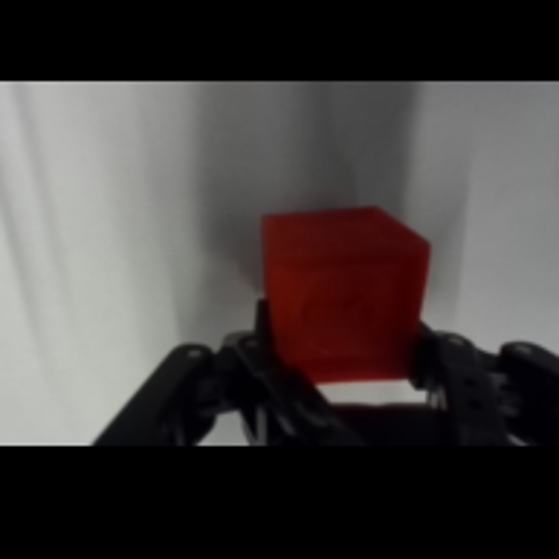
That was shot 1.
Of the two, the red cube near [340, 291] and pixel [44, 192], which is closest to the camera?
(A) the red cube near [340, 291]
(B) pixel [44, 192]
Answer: (A) the red cube near [340, 291]
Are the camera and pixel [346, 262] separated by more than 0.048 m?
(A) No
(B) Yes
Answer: (B) Yes
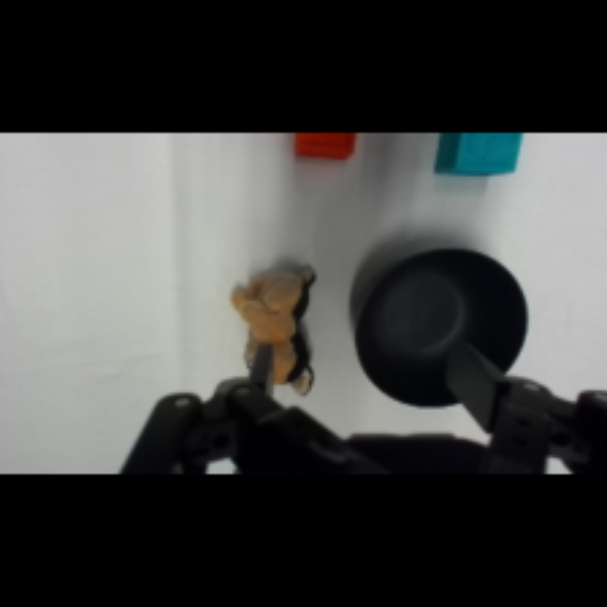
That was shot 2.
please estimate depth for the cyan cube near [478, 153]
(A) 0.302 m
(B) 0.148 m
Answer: (A) 0.302 m
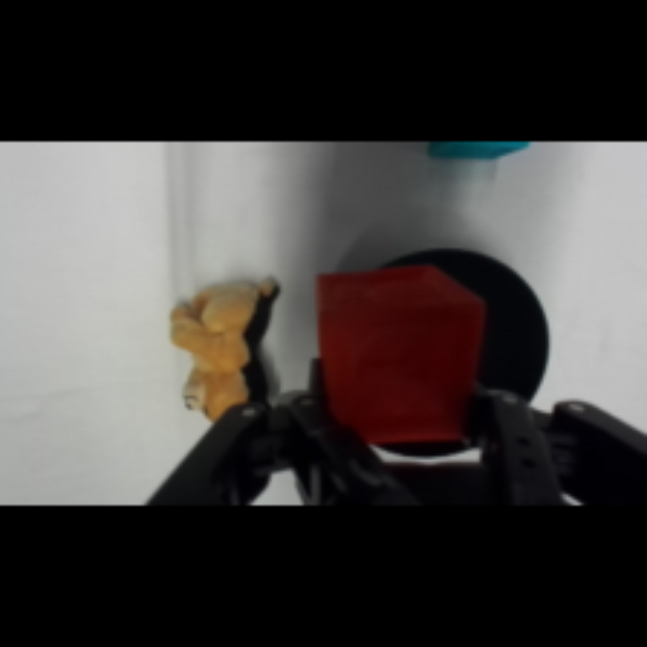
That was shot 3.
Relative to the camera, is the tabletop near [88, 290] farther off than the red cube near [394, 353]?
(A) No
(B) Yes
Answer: (B) Yes
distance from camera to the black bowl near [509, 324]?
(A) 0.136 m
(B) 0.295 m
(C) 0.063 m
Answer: (B) 0.295 m
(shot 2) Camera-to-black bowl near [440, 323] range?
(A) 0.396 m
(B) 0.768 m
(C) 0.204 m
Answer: (A) 0.396 m
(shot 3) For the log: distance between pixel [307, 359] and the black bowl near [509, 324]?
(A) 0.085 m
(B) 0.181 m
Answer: (B) 0.181 m
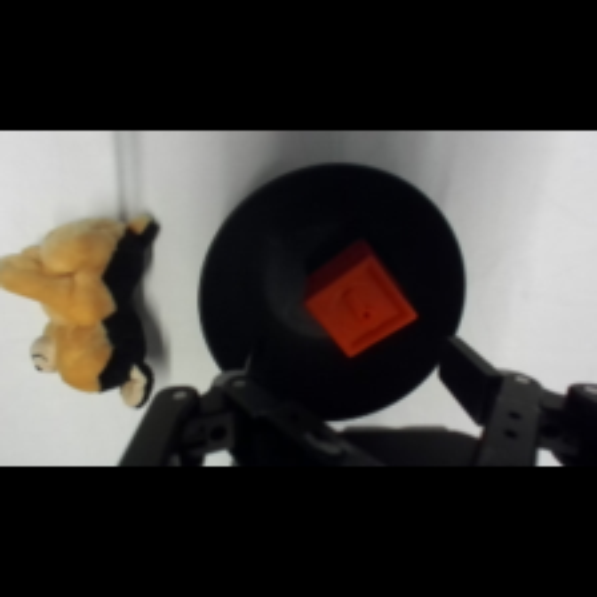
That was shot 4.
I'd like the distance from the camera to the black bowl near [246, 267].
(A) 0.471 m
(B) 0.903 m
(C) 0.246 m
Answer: (C) 0.246 m
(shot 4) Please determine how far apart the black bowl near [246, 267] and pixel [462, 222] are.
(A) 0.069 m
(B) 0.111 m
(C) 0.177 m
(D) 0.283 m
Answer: (C) 0.177 m
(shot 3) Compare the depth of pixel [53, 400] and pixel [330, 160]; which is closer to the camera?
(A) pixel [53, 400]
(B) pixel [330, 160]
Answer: (B) pixel [330, 160]
